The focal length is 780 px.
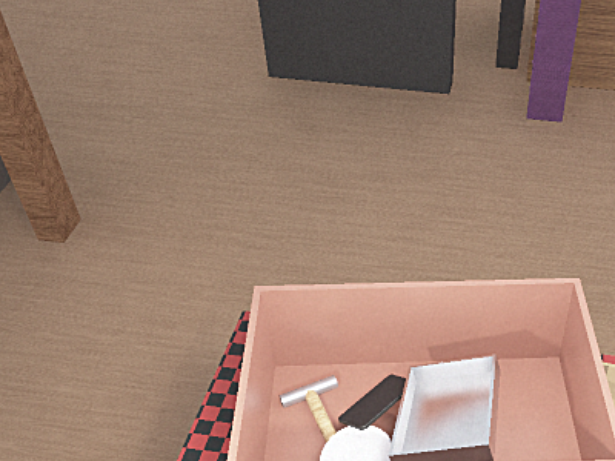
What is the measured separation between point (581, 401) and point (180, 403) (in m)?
1.382

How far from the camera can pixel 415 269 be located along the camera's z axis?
2.721 m

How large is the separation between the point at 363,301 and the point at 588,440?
0.474 metres

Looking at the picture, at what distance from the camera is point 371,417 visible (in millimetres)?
1366

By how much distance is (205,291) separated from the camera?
8.985ft

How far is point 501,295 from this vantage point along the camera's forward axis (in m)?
1.411

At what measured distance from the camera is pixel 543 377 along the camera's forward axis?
1.487m

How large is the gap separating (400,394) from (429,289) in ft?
0.650

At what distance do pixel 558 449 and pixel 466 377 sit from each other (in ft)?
0.721

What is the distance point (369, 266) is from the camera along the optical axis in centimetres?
275.4

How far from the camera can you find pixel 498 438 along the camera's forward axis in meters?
1.395

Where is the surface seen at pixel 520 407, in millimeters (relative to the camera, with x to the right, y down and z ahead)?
(404, 342, 1439)

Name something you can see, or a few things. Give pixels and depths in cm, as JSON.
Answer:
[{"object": "tray", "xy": [448, 414], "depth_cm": 130.6}, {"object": "phone", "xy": [374, 403], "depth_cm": 140.2}]

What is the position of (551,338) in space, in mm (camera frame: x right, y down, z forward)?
(479, 215, 1483)

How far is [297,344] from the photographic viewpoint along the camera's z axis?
1.534 metres
